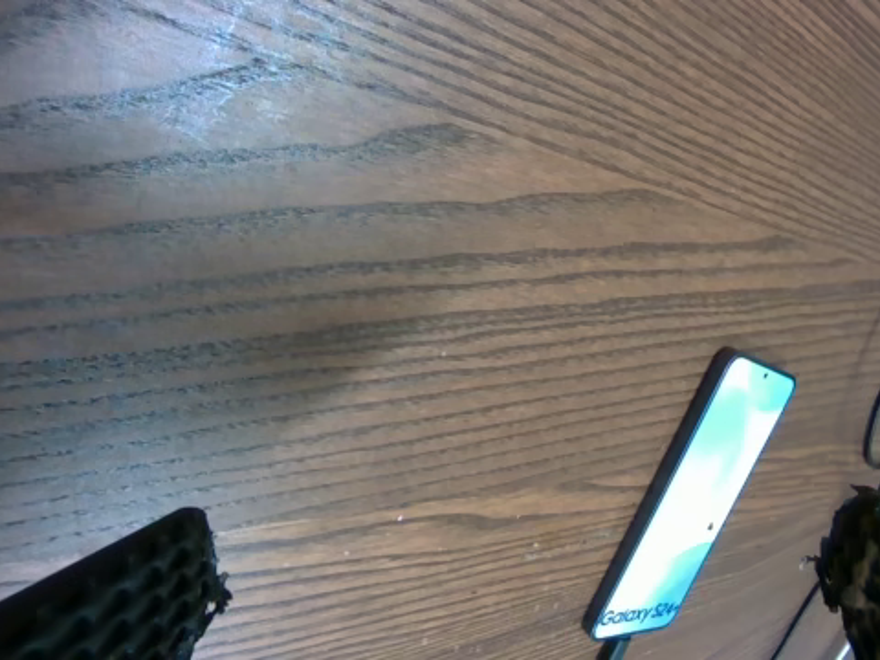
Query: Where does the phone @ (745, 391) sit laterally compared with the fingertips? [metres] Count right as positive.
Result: +0.113
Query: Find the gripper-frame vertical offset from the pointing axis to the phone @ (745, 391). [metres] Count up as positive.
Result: -0.077
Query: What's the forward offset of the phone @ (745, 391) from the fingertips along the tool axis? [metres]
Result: 0.171
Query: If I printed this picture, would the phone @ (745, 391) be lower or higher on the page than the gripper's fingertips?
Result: higher
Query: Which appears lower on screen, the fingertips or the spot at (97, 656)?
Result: the spot at (97, 656)
